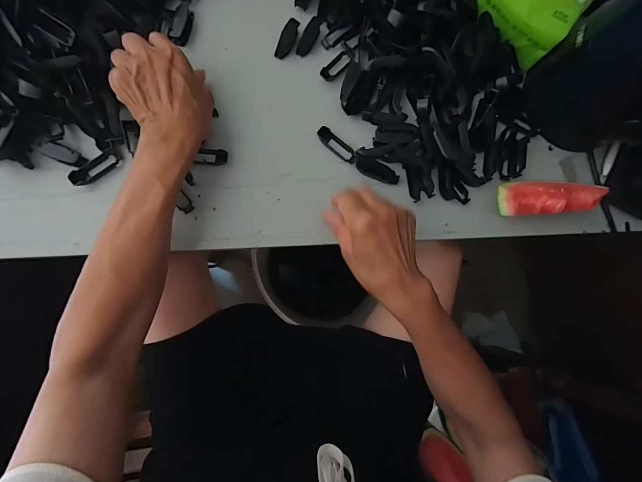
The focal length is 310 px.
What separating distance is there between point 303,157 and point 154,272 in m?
0.212

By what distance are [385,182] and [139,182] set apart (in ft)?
0.872

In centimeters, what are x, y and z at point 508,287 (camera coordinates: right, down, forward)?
(55.4, 13.8, 90.3)

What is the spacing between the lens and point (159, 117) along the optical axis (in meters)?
0.295

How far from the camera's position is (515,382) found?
0.627m

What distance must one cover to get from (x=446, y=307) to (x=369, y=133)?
280 millimetres

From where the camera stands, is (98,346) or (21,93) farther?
(21,93)

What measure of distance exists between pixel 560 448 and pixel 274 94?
0.844 meters

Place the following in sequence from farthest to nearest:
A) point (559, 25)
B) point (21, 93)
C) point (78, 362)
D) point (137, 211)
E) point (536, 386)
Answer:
point (536, 386) → point (559, 25) → point (21, 93) → point (137, 211) → point (78, 362)

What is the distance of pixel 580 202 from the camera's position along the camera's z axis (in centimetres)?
37.4

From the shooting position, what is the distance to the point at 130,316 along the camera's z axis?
0.277m

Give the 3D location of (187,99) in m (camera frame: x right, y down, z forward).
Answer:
(-0.131, -0.139, 0.306)

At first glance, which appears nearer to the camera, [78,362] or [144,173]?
[78,362]

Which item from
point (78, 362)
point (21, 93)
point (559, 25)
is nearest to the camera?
point (78, 362)

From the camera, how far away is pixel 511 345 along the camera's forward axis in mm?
963

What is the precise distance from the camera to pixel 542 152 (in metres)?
0.419

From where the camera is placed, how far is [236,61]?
0.390 meters

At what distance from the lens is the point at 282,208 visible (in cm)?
37.3

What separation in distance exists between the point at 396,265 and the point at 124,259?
24.3cm

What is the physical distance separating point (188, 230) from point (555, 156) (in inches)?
19.33

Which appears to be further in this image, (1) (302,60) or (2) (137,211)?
(1) (302,60)

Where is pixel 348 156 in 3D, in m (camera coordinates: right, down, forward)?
(0.034, -0.105, 0.381)

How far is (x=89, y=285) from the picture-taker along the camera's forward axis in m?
0.260
